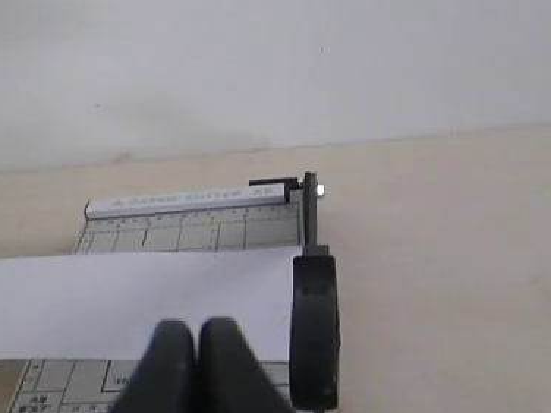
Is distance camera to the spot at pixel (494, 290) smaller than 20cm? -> No
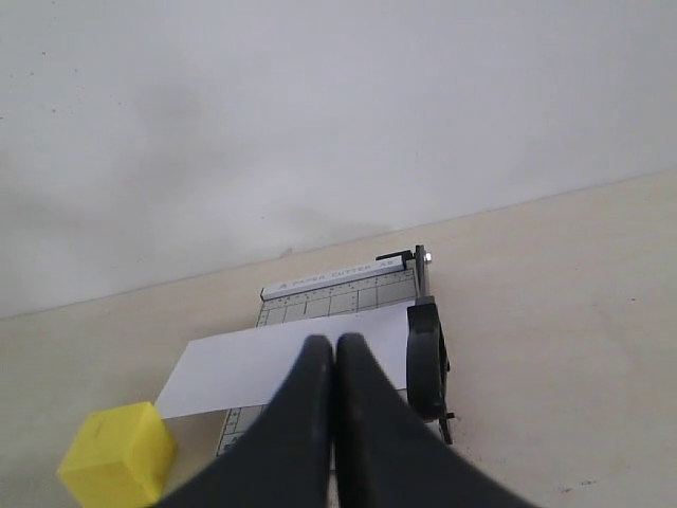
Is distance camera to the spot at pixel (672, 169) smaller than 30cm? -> No
